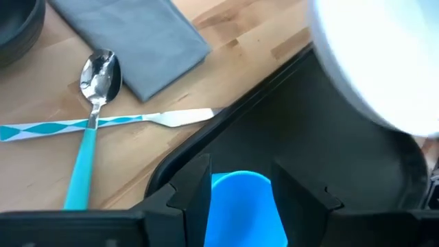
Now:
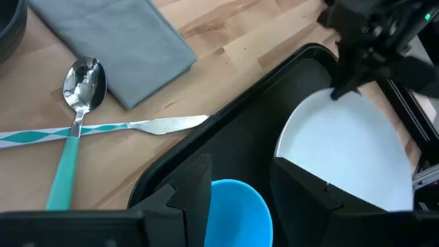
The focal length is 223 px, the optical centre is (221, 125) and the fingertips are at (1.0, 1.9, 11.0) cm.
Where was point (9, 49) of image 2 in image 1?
[28, 43]
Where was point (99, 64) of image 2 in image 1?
[114, 56]
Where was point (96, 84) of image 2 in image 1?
[112, 76]
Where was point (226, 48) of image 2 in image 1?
[239, 39]
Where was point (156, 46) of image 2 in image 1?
[169, 38]
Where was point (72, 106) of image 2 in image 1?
[89, 98]
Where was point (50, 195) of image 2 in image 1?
[69, 187]
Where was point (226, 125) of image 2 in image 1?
[238, 117]
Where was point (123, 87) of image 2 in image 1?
[137, 79]
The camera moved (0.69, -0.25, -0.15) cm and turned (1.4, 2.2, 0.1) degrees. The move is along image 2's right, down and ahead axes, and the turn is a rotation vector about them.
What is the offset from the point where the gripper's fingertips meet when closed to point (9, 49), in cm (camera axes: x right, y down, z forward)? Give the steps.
Match in image 1: (28, 43)
Lens distortion: small
With the camera's turn undone = (28, 43) rotated by (-1.4, -2.2, -0.1) degrees = (14, 47)
Disparity in x = 14 - 9 = 5 px, too small to triangulate
Depth ≈ 17.6 cm
Right of the camera ≈ -16.9 cm
Down from the camera ≈ -6.1 cm
Offset = (right, down, depth) - fingertips = (-16.9, -6.1, 17.6) - (1.0, 1.9, 11.0) = (-17.9, -8.0, 6.6) cm
If I closed now, would that point be between the fingertips? no
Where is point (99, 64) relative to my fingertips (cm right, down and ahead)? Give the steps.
Match in image 1: (114, 56)
Lens distortion: small
With the camera's turn undone = (114, 56) rotated by (-1.4, -2.2, -0.1) degrees = (104, 61)
Disparity in x = 104 - 99 = 5 px, too small to triangulate
Depth ≈ 23.1 cm
Right of the camera ≈ -12.8 cm
Down from the camera ≈ -6.5 cm
Offset = (right, down, depth) - fingertips = (-12.8, -6.5, 23.1) - (1.0, 1.9, 11.0) = (-13.8, -8.4, 12.1) cm
If I closed now, would that point be between the fingertips? no
